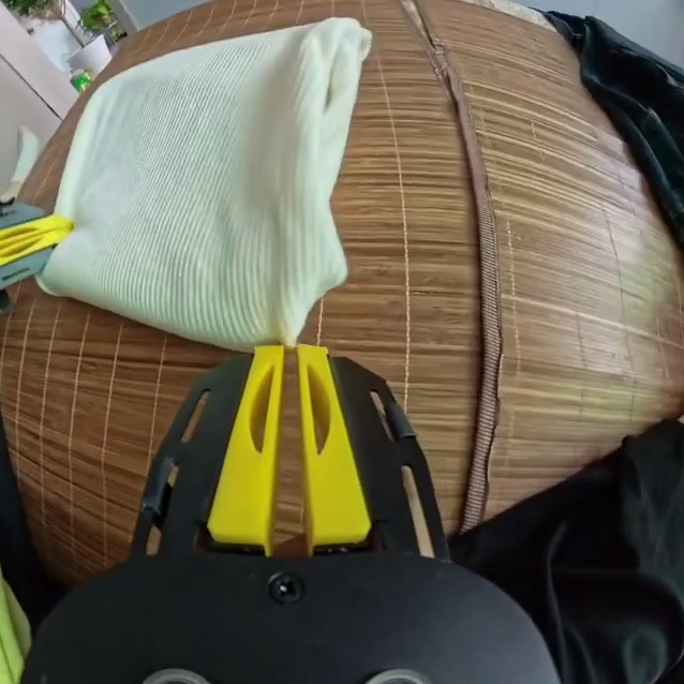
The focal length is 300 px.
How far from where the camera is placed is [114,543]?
0.199 meters

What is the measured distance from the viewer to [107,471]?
21.6cm

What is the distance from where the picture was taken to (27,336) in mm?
260

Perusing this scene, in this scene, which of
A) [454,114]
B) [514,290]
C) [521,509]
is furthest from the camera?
[454,114]

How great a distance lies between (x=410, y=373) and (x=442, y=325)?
1.79 inches

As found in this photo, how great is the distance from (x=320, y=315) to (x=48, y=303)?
36.2 centimetres

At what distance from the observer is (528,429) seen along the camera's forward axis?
0.200m

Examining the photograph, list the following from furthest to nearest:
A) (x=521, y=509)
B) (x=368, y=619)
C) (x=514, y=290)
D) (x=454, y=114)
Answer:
1. (x=454, y=114)
2. (x=514, y=290)
3. (x=521, y=509)
4. (x=368, y=619)

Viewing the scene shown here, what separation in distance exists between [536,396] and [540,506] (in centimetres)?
8.4

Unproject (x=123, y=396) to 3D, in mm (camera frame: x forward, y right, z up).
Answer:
(232, -207, -50)

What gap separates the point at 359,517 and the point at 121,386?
277 mm

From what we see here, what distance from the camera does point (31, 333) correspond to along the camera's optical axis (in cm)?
25.9

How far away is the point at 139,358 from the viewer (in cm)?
23.9

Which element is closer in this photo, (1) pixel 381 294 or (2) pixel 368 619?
(2) pixel 368 619

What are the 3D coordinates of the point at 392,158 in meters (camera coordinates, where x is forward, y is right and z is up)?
(0.271, 0.056, 0.183)

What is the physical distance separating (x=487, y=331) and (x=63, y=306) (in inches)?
17.85

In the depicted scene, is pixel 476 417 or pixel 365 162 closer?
pixel 476 417

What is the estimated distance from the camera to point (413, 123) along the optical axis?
0.925 ft

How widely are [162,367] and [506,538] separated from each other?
1.042 ft

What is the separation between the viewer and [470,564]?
174 mm

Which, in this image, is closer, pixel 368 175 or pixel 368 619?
pixel 368 619

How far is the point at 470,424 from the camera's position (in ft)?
0.680

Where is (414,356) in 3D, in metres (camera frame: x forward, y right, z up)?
(0.223, 0.054, -0.010)
